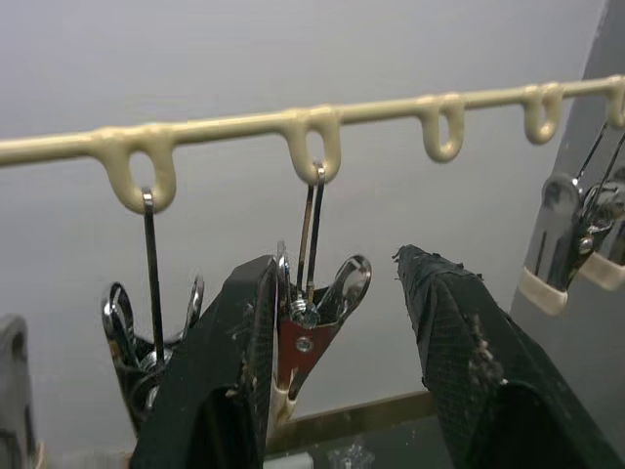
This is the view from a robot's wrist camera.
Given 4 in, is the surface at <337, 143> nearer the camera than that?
no

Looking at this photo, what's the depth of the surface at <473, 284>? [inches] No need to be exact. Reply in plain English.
The depth is 3 in.

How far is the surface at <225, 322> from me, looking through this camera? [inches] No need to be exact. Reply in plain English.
Estimated at 3 in.

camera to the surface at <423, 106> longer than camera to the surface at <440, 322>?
yes

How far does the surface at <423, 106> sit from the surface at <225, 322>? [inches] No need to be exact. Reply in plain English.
Best guess: 4 in.

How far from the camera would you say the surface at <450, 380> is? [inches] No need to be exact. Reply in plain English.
I'd say 3 in.

